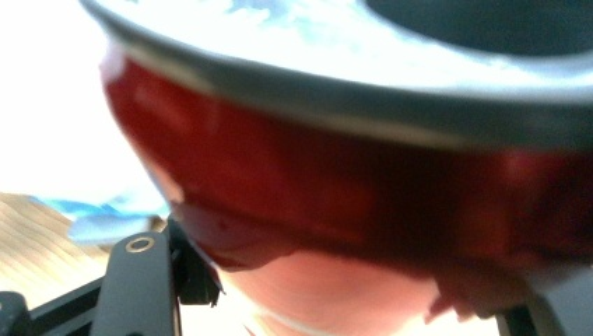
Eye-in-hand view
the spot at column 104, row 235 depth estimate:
26.1 centimeters
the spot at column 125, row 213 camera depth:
27.0 centimeters
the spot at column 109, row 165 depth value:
23.9 centimeters
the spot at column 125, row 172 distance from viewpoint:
24.8 centimeters
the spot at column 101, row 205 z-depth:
26.7 centimeters
